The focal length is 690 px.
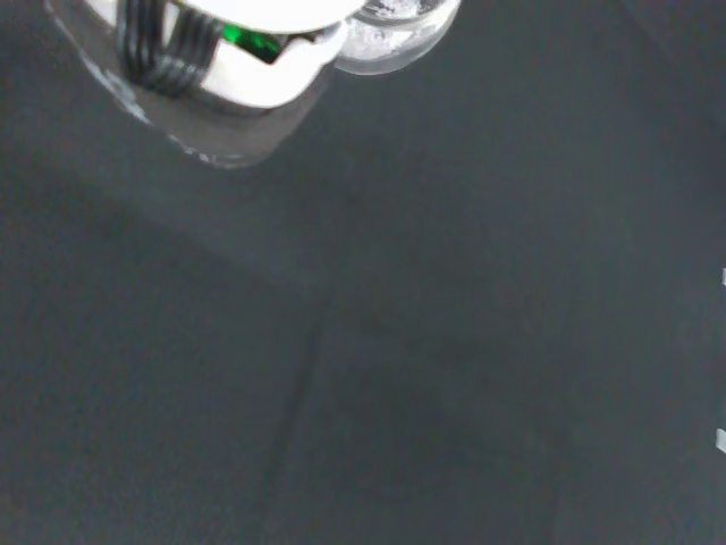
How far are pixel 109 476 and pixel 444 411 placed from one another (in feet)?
0.678

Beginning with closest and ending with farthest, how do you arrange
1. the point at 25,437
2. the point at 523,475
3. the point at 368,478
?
the point at 25,437
the point at 368,478
the point at 523,475

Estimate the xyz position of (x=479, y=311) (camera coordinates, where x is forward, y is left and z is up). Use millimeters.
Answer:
(465, -76, -26)

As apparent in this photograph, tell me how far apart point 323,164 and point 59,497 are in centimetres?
21.5

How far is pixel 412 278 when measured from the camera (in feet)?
1.405

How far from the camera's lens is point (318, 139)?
395 mm

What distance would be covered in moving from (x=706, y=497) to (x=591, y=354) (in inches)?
8.17

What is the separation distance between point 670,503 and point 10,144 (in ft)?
1.831

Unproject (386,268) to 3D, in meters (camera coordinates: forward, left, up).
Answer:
(0.415, -0.012, 0.003)

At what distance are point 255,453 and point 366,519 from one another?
0.265 feet

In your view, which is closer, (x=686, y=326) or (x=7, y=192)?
(x=7, y=192)

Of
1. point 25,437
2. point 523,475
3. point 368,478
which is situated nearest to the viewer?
point 25,437

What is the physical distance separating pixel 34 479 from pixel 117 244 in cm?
10.3

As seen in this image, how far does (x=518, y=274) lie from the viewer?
49.9cm

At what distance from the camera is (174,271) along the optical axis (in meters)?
0.327

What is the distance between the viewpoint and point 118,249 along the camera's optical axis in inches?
12.25

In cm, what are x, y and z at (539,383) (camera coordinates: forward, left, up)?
(49.5, -12.3, -7.8)

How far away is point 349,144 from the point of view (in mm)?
411

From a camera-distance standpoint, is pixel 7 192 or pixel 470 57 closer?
pixel 7 192

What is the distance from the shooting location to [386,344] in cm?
40.7

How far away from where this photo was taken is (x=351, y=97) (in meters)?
0.417

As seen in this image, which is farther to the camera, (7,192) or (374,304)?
(374,304)

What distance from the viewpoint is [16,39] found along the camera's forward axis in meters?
0.296
